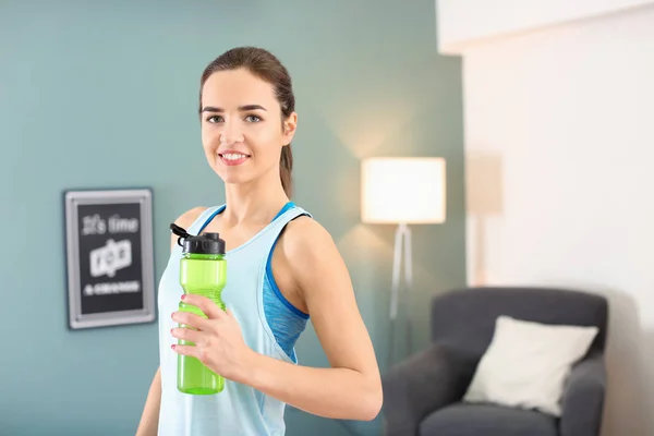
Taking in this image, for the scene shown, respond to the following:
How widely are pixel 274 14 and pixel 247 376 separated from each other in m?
3.44

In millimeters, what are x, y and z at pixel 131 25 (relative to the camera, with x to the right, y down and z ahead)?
(-875, -861, 3912)

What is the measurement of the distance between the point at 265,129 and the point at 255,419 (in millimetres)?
421

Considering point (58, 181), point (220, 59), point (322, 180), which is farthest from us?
point (322, 180)

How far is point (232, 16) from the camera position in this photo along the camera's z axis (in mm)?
4195

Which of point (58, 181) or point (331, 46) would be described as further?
point (331, 46)

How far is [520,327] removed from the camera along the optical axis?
4148 mm

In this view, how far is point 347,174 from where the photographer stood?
4602 millimetres

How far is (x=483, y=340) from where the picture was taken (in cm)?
433

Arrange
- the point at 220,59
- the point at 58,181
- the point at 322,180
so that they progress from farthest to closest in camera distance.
1. the point at 322,180
2. the point at 58,181
3. the point at 220,59

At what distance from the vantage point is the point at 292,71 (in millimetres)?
4383

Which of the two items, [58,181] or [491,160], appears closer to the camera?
[58,181]

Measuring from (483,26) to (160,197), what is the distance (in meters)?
1.94

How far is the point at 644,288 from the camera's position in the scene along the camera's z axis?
163 inches

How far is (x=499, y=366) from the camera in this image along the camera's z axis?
403 centimetres

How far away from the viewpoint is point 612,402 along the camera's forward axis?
4.35 m

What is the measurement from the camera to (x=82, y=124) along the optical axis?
3795mm

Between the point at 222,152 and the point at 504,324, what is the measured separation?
10.5 ft

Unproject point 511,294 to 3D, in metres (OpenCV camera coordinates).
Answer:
(0.91, 0.38, 4.33)

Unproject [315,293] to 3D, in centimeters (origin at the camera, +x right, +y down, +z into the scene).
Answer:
(-2, 11, 122)

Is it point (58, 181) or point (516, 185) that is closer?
point (58, 181)

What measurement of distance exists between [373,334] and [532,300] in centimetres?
91

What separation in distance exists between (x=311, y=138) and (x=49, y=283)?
1.49m
